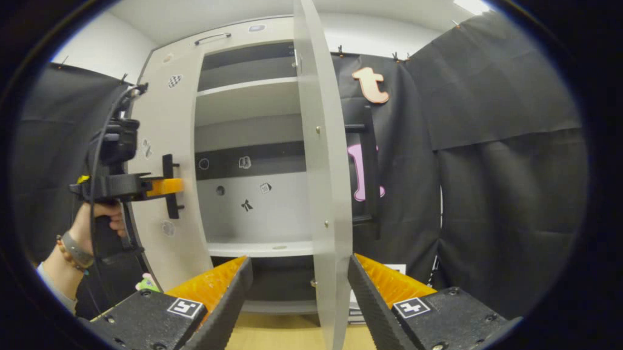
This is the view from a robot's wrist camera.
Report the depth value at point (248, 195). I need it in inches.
Close to 26 in.
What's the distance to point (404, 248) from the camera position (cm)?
The depth is 94 cm.
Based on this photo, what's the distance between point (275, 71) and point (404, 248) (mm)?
It comes to 1146 mm.
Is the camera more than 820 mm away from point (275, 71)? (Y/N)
N
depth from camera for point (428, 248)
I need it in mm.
Maybe 950 mm.
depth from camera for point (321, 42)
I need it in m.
Depth: 0.15 m.
